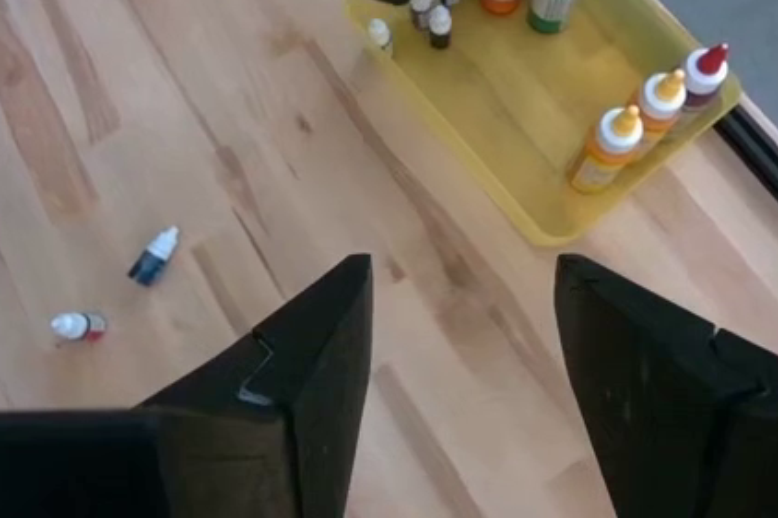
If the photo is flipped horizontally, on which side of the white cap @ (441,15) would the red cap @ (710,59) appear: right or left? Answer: left
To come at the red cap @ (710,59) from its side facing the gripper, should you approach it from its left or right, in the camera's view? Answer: left
